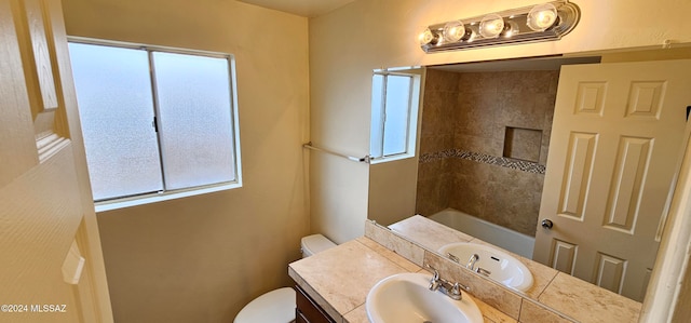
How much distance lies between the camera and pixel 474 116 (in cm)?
126

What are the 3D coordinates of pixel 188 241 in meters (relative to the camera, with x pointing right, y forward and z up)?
(-1.07, 1.95, -0.54)

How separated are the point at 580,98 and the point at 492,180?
0.43m

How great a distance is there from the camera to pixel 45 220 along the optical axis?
33 cm

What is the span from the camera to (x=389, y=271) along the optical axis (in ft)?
4.64

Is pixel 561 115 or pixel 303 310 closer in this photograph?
pixel 561 115

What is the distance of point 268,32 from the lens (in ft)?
6.60

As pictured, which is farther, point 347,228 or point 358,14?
point 347,228

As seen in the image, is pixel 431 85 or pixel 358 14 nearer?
pixel 431 85

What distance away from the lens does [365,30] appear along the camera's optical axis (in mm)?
1728

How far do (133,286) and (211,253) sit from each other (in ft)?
1.53

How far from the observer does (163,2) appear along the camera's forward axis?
1620 mm

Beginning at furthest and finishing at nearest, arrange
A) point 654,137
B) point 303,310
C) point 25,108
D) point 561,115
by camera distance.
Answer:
point 303,310 > point 561,115 > point 654,137 > point 25,108

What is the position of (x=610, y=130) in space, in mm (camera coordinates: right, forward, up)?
(863, 936, 102)

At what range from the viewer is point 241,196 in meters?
2.11

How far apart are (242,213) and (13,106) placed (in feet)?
6.48

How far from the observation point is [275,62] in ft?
6.81

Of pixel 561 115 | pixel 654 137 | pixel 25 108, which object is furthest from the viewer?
pixel 561 115

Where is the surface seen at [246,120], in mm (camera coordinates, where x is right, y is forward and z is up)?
(-698, 2029, 290)

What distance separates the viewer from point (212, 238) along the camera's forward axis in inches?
80.3

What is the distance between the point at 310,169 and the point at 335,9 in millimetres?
1216

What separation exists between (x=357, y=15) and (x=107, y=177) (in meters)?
1.79

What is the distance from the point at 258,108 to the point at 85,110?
0.94 metres
